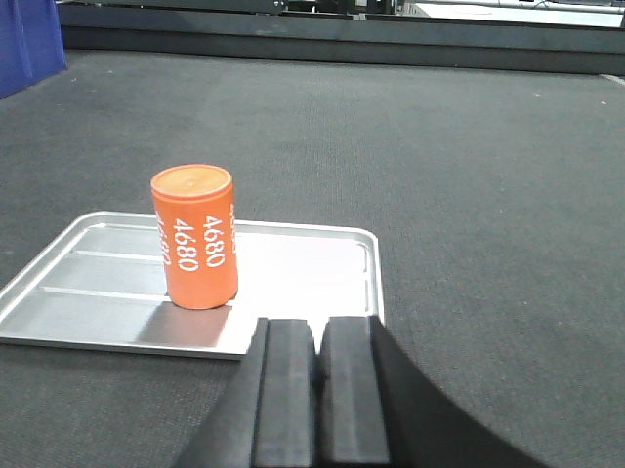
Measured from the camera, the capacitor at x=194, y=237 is 0.279 m away.
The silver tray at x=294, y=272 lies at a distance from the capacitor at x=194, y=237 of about 0.087 m.
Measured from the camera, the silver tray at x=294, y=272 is 0.340 m away.
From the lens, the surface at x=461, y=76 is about 0.873 m away.
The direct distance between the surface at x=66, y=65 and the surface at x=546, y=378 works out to 0.837 m.
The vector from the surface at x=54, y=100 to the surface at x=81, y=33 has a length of 0.362 m.
